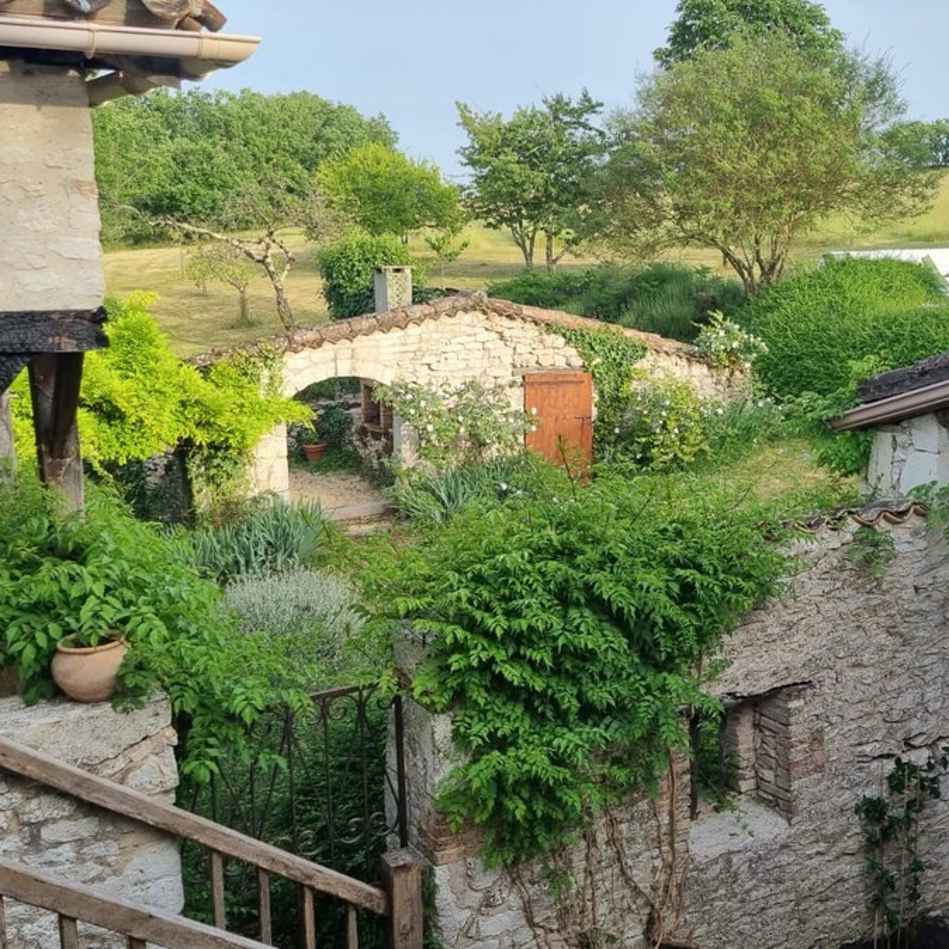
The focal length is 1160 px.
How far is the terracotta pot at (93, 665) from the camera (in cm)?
398.0
